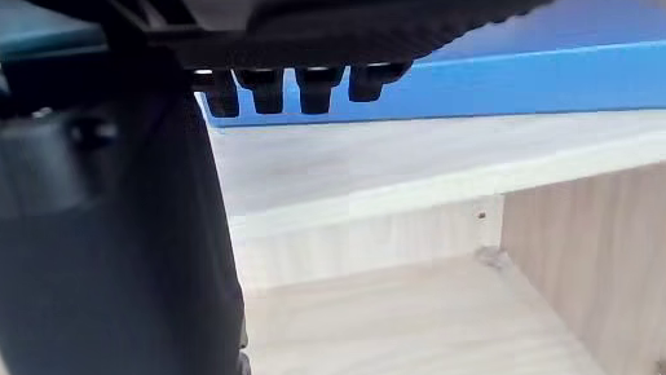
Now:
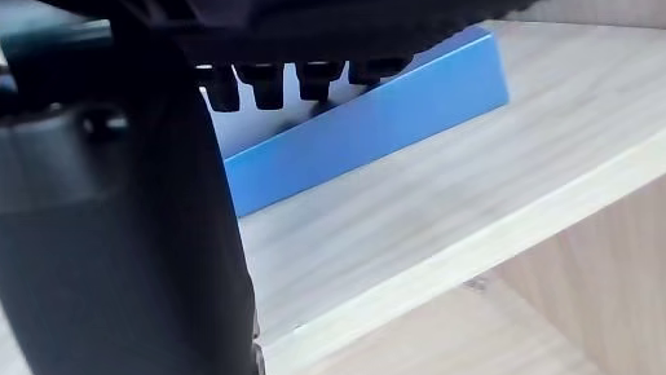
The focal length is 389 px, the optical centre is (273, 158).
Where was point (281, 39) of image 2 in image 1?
on the gripper
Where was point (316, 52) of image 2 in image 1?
on the gripper
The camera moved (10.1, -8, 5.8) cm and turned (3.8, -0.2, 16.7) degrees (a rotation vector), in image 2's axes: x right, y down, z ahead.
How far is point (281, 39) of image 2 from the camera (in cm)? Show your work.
Match in image 1: it moves with the camera, so can't triangulate
Estimated depth ≈ 6.1 cm
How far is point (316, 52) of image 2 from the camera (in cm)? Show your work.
Match in image 1: it moves with the camera, so can't triangulate
Estimated depth ≈ 6.5 cm
